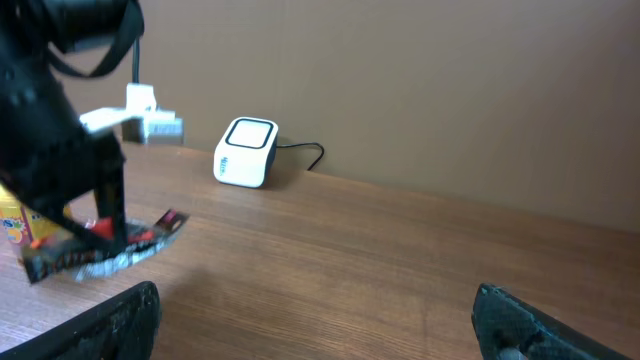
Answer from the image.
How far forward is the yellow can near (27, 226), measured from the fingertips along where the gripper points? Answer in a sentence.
To be level with the yellow can near (27, 226), the gripper must still advance 19.7 centimetres.
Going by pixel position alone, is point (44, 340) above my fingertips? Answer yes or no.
No.
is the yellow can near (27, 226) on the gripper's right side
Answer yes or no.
No.
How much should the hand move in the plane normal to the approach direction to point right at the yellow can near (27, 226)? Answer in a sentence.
To line the gripper up with the yellow can near (27, 226) in its own frame, it should move 28.9 centimetres to the left and 10.5 centimetres down.
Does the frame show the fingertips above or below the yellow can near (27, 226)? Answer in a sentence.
In the frame, the fingertips are below the yellow can near (27, 226).
